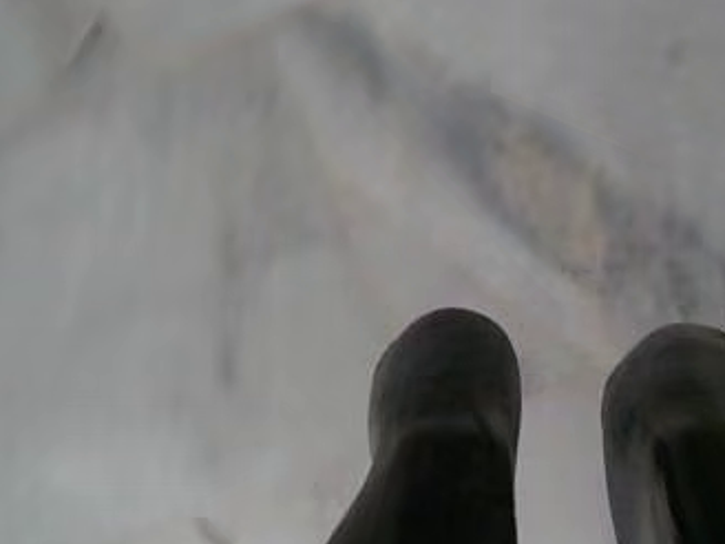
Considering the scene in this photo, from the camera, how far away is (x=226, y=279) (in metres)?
0.693

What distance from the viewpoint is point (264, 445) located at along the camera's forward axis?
68.5 cm

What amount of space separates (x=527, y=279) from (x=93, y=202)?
333mm

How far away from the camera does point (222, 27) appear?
696 mm

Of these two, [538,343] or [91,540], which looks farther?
[91,540]

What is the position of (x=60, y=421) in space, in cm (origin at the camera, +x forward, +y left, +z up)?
(72.6, 22.9, -11.6)

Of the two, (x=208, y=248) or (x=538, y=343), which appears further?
(x=208, y=248)

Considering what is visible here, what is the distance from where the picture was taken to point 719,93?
0.606m

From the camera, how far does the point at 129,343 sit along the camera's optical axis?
0.712 meters

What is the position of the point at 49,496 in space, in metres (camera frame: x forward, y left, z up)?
(0.727, 0.239, -0.174)

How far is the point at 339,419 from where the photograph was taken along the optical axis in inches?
26.41

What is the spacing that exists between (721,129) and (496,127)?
0.157m

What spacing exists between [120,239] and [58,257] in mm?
53

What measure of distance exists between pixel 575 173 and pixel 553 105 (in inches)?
2.00

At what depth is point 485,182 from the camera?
25.41 inches

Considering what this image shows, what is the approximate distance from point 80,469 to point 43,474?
0.031 m

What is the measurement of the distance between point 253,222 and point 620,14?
30.2 cm

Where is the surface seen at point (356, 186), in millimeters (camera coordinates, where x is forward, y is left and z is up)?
(669, 3, 61)

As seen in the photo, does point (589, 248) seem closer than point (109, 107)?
Yes

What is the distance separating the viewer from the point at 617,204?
2.041ft

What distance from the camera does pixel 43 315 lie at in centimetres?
73.3
